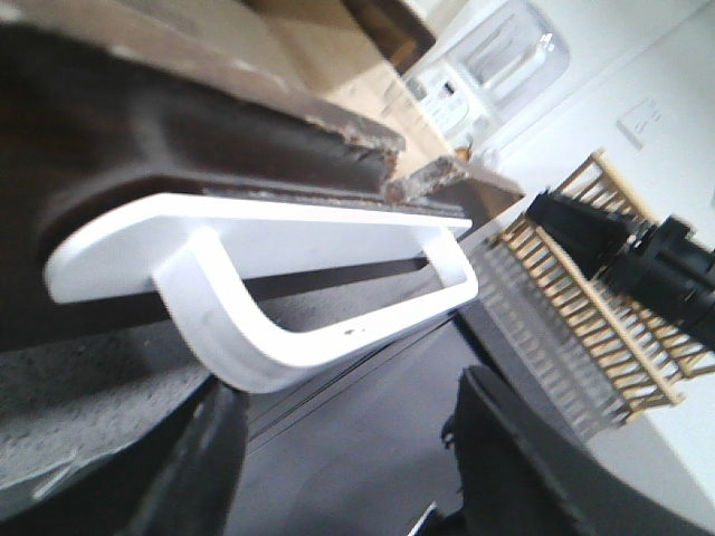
(1) Distance of the point at (345, 227) from the lens?
Options: 47.5 cm | 7.1 cm | 25.2 cm | 13.4 cm
Solution: 13.4 cm
(2) How far is the point at (521, 485) from me, looking through this camera?
Options: 17.6 cm | 8.3 cm | 3.9 cm | 1.8 cm
Solution: 8.3 cm
(3) the depth at the point at (170, 55)?
Options: 6.7 cm | 3.7 cm | 12.1 cm
Solution: 6.7 cm
(4) What's the distance to the point at (208, 183) from the camera position?
Options: 9.0 cm | 4.1 cm | 6.1 cm
Solution: 9.0 cm
(5) Distance of the point at (94, 200) from the lens?
Options: 7.7 cm | 13.5 cm | 4.4 cm
Solution: 7.7 cm
(6) In the actual world, the point at (170, 55) is how far from the point at (201, 417)?
Options: 9.8 cm | 2.9 cm | 5.4 cm
Solution: 5.4 cm
